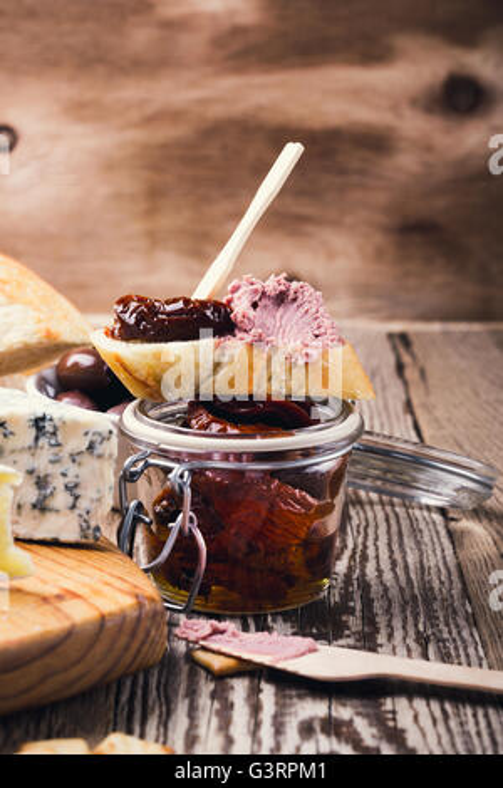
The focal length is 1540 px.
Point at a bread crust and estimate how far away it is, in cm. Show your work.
Position in the image: (232, 371)
Edges: (101, 354), (369, 381)
Span in the image = √((369 − 101)² + (381 − 354)²) = 269 px
Real span ≈ 10.1 cm
Depth = focal length × real span ÷ span in the image = 1540 × 10.1 ÷ 269 = 57.8 cm
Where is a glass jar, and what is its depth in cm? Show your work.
Position in the image: (235, 508)
Edges: (123, 507), (341, 510)
Span in the image = √((341 − 123)² + (510 − 507)²) = 218 px
Real span ≈ 7.9 cm
Depth = focal length × real span ÷ span in the image = 1540 × 7.9 ÷ 218 = 55.8 cm
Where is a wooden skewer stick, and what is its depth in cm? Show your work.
Position in the image: (248, 222)
Edges: (202, 297), (299, 143)
Span in the image = √((299 − 202)² + (297 − 143)²) = 182 px
Real span ≈ 7.5 cm
Depth = focal length × real span ÷ span in the image = 1540 × 7.5 ÷ 182 = 63.5 cm
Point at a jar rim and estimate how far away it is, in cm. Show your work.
Position in the image: (235, 443)
Edges: (121, 430), (361, 433)
Span in the image = √((361 − 121)² + (433 − 430)²) = 240 px
Real span ≈ 8.8 cm
Depth = focal length × real span ÷ span in the image = 1540 × 8.8 ÷ 240 = 56.5 cm
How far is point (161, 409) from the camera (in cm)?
60.0
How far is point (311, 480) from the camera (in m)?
0.57
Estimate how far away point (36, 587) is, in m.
0.52
